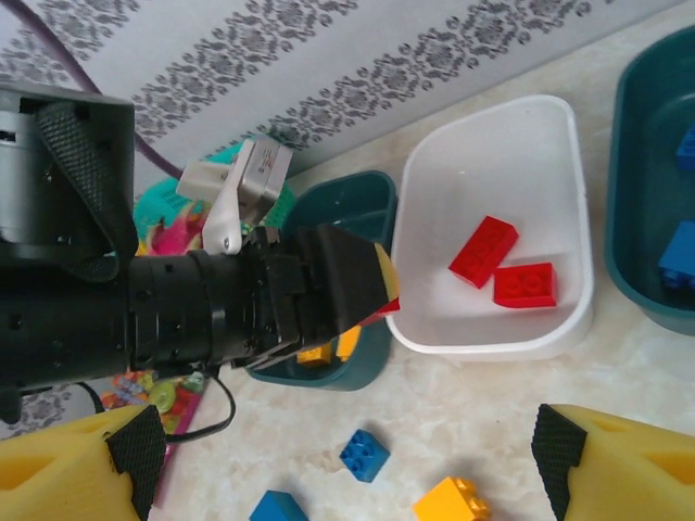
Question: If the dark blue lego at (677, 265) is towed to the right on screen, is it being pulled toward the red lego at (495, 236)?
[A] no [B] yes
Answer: A

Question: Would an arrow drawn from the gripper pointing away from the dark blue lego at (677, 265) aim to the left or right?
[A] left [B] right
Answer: A

